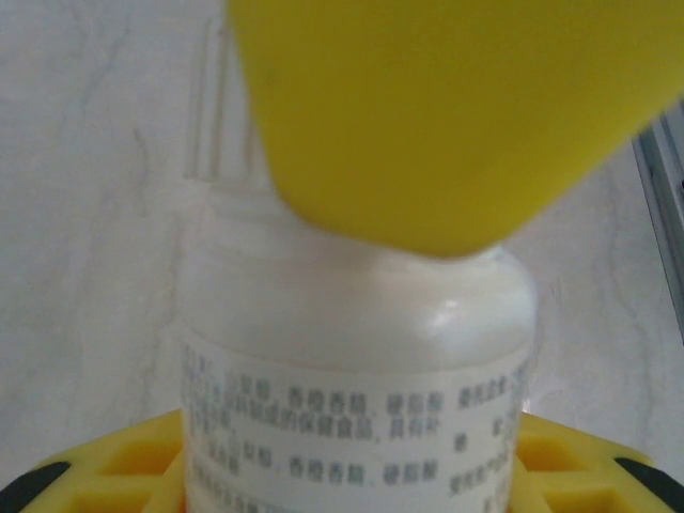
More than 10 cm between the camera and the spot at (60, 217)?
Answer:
yes
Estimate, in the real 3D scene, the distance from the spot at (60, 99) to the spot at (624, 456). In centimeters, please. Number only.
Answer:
44.8
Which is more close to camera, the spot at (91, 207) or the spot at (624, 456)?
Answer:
spot at (624, 456)
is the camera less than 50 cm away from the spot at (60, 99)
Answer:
yes
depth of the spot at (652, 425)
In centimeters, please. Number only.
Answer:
27.5
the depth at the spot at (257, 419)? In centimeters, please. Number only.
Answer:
5.0
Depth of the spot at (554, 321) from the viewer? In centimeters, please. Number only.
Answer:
30.6
